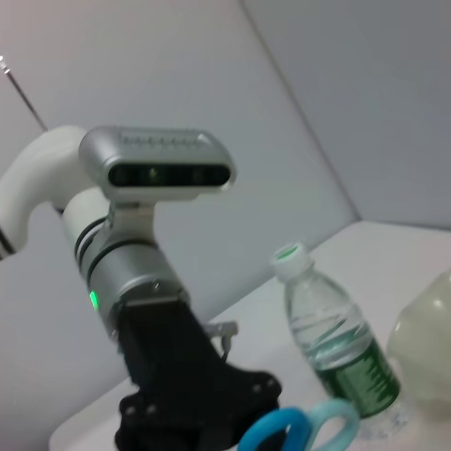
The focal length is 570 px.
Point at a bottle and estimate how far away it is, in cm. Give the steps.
Pixel: (331, 331)
Edge pixels: (279, 250), (395, 432)
Span in the image = √((395 - 279)² + (432 - 250)²) = 216 px
True span ≈ 17.9 cm
Depth = focal length · true span / span in the image = 570 · 17.9 / 216 = 47.2 cm
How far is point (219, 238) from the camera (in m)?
0.917
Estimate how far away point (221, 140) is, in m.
0.895
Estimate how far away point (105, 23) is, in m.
0.834
